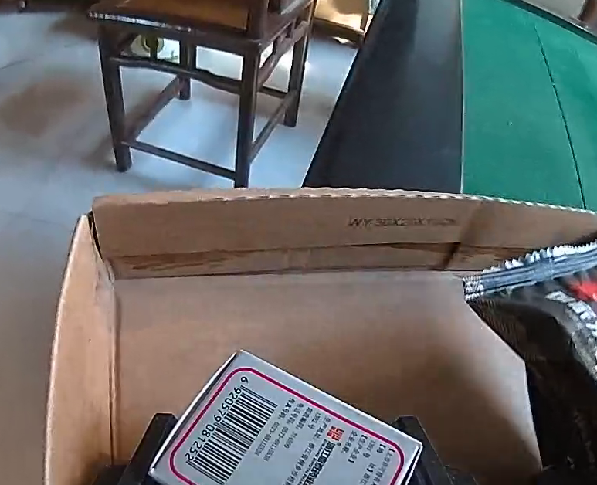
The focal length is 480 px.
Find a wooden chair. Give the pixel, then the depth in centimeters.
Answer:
(227, 2), 93.6 centimeters

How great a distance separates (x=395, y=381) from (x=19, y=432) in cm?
94.0

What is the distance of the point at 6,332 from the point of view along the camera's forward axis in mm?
923

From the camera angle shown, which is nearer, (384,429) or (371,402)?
(384,429)

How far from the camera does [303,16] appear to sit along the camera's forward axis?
3.701 ft

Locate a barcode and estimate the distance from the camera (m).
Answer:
(231, 437), 0.086 m

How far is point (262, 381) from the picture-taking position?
0.312ft

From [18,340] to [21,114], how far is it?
0.882m

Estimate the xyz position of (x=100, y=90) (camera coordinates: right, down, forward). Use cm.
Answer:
(-67.4, -54.7, 149.6)

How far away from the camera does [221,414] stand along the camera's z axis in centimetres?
9.0

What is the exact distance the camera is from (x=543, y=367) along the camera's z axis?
11.3 centimetres

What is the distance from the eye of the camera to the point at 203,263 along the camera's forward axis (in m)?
0.150

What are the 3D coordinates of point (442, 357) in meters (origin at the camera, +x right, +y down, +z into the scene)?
(0.049, 0.038, 0.154)

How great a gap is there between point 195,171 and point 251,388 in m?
1.249

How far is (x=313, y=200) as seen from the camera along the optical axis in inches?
5.35

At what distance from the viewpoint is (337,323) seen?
0.155 metres

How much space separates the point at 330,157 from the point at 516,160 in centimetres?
11.7

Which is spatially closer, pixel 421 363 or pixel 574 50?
pixel 421 363

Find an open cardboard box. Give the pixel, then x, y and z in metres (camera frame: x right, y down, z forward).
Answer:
[283, 243], at (-0.005, 0.000, 0.149)

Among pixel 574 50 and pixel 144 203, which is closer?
pixel 144 203
